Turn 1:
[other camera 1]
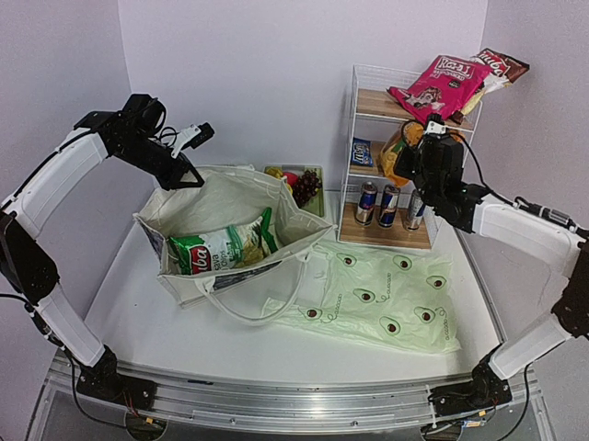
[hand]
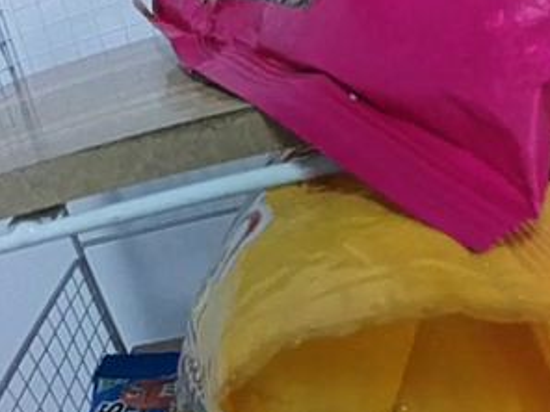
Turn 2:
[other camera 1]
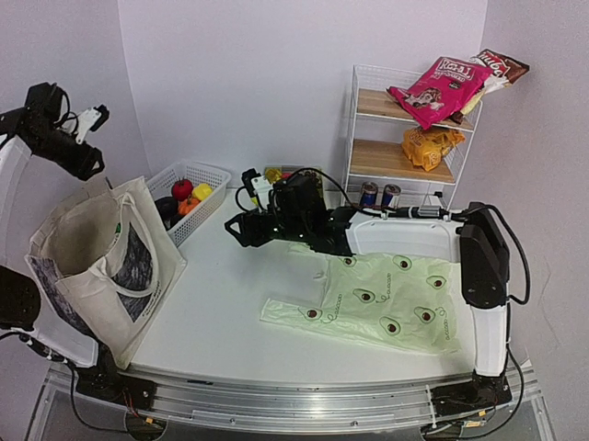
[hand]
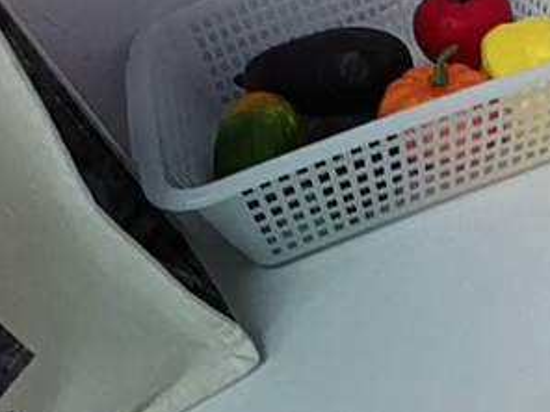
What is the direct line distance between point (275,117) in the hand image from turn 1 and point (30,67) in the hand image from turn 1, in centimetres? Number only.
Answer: 35.1
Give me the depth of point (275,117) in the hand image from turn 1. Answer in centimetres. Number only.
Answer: 9.7
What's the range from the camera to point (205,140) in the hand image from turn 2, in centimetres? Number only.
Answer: 49.2
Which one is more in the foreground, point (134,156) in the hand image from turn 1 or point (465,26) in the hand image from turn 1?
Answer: point (465,26) in the hand image from turn 1
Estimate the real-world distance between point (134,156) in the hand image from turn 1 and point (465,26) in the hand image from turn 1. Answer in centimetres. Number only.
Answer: 5.5
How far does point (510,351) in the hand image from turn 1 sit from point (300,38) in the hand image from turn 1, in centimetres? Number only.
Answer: 6.1
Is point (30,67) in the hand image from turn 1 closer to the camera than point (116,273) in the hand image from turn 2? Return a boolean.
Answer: False
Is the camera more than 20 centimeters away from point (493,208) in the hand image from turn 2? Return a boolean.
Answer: True
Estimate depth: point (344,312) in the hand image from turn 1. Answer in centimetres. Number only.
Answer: 7.0
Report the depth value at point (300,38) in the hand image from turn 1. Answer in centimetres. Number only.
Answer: 10.6
